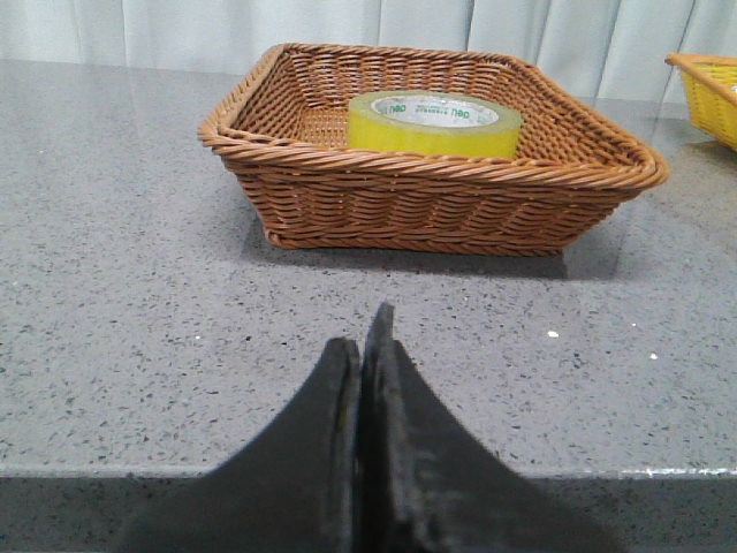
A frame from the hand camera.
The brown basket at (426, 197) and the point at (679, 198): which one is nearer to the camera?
the brown basket at (426, 197)
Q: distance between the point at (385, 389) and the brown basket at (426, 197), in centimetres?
19.9 centimetres
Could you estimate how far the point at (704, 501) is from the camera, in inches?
7.7 inches
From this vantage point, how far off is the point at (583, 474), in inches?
7.4 inches
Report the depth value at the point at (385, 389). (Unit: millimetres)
88 millimetres
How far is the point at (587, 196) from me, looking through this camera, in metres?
0.275 metres
